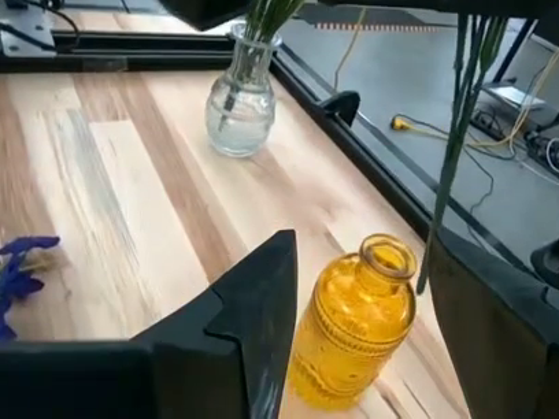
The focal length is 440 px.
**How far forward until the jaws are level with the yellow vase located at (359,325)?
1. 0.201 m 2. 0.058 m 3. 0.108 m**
3.

